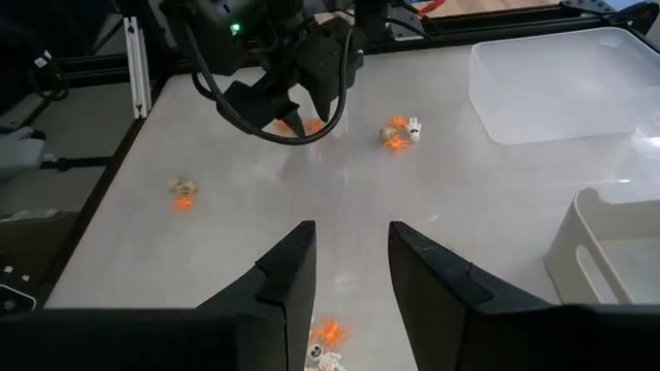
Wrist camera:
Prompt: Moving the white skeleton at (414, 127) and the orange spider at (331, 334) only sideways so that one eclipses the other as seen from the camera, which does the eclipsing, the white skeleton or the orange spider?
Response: the orange spider

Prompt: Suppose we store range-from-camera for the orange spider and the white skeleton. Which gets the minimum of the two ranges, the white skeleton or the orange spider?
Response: the orange spider

